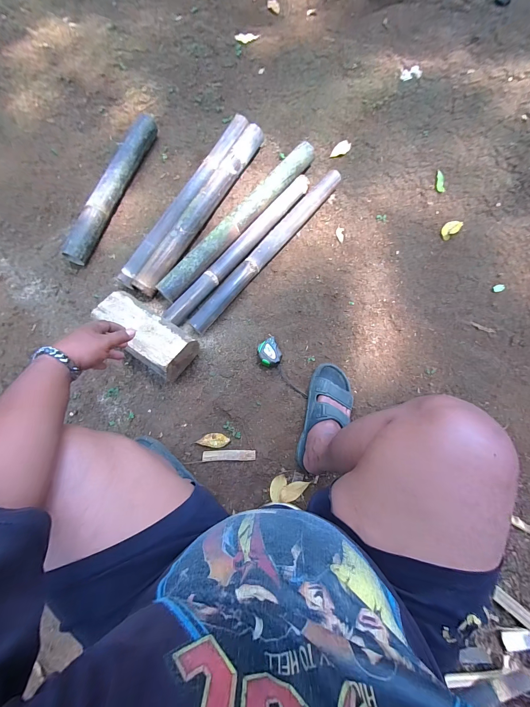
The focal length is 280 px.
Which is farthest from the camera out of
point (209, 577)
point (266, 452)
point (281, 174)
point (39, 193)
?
point (39, 193)

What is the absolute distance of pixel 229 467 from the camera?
75.5 centimetres

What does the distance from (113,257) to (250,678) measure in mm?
1048

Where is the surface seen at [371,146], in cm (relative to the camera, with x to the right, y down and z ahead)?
(38.0, -74.1, 99.1)

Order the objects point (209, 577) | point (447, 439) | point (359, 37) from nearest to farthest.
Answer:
1. point (209, 577)
2. point (447, 439)
3. point (359, 37)

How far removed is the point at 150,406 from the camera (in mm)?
805

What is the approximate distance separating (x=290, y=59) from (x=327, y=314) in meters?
1.085

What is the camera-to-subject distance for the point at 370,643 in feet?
0.691

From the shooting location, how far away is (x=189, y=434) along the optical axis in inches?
30.67

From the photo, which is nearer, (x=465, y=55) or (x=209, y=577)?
(x=209, y=577)

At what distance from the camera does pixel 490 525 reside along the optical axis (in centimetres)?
29.0

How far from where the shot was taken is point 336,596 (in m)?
0.241

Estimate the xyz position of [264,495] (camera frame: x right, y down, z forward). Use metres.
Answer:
(-0.002, 0.374, 0.732)

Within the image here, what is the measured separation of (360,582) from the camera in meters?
0.267

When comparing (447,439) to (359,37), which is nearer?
(447,439)

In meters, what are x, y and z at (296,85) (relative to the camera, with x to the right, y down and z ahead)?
(0.122, -1.035, 1.069)

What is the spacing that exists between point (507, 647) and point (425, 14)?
6.964 feet

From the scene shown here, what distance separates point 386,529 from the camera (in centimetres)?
32.9

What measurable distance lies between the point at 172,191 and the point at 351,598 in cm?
116.1

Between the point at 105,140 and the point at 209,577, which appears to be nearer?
the point at 209,577

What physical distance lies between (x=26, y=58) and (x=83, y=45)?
0.233 metres

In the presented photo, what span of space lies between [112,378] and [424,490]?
32.18 inches

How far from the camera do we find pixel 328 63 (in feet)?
3.550
